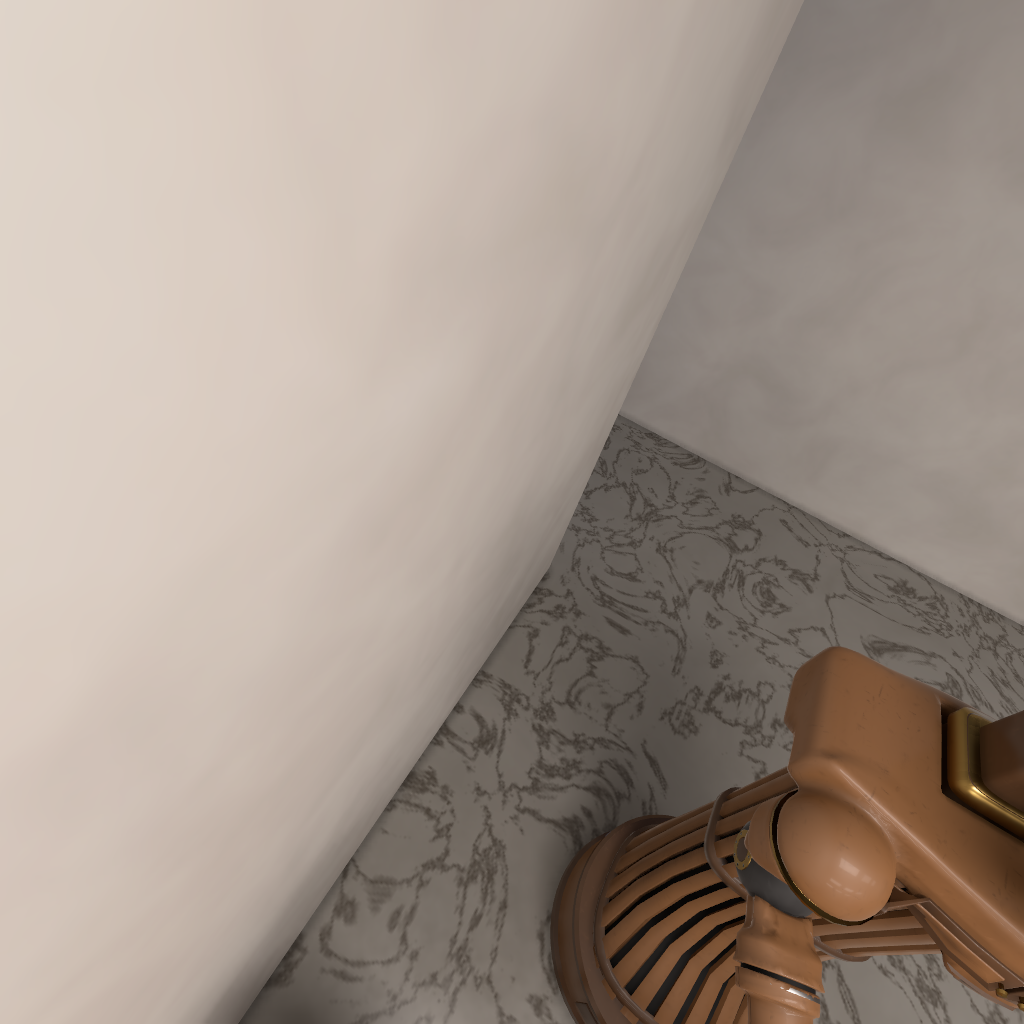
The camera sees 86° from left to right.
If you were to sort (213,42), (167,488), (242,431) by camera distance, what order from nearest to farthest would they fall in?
(213,42) → (167,488) → (242,431)

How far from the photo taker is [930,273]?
7.281 feet

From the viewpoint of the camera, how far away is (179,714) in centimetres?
41.5

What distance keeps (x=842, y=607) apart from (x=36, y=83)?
3.19m

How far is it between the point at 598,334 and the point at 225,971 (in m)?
1.32

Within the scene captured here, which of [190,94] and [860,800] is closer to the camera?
[190,94]

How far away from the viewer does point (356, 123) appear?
276 mm

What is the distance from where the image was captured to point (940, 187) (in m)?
2.05

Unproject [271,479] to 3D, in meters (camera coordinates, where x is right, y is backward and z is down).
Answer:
(-0.159, -0.365, -0.022)

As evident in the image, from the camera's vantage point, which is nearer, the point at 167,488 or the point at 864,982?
the point at 167,488

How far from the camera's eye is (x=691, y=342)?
2880 millimetres

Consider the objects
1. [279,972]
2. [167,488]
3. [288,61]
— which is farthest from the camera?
[279,972]

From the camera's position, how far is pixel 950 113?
1926 mm

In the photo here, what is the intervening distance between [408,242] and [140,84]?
18.7 centimetres

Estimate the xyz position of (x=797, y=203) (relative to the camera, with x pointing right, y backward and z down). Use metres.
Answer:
(1.191, -2.298, -1.287)

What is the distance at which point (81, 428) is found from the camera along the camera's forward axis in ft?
0.76

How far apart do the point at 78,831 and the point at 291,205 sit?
43.0 centimetres

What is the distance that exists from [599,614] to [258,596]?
2125 mm

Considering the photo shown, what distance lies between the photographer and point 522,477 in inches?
40.99

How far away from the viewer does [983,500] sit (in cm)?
263.6

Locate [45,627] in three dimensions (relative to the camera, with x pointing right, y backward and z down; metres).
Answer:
(-0.227, -0.268, 0.056)

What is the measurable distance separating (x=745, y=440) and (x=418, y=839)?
2518 mm
